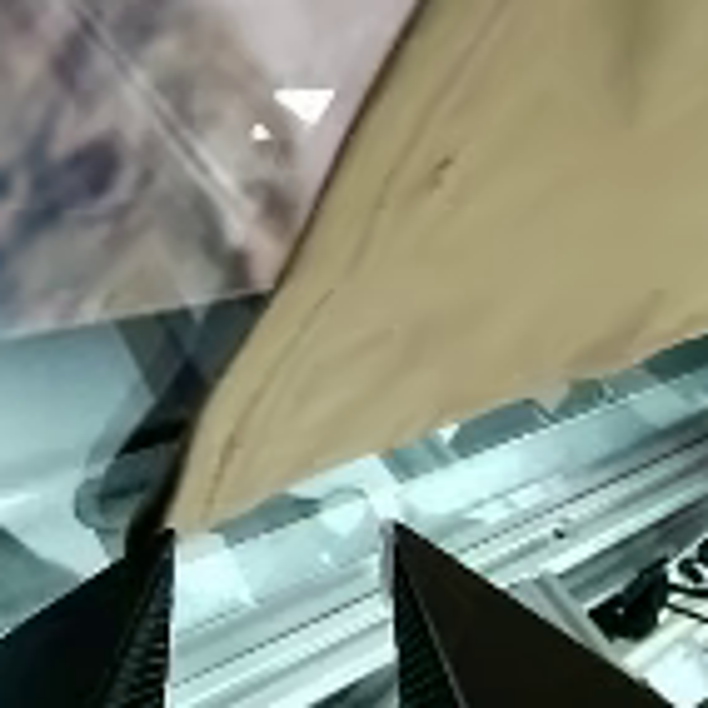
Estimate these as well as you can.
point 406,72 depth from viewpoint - 19 centimetres
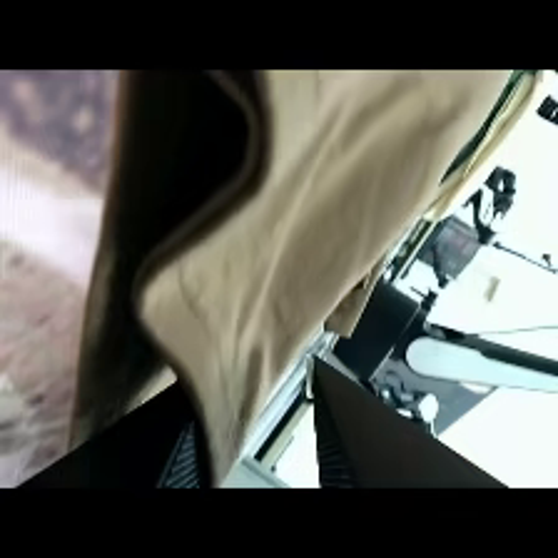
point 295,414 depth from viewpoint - 98 centimetres
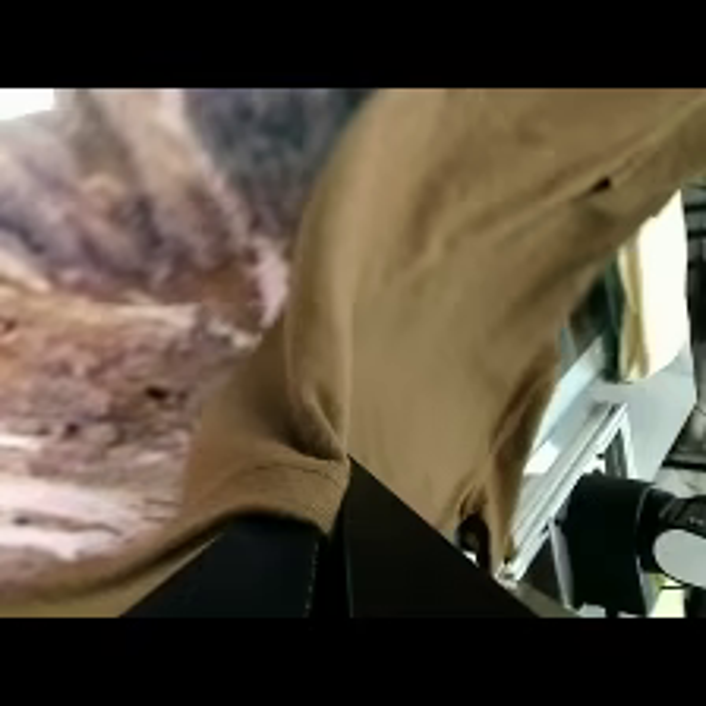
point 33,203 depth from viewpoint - 35 centimetres
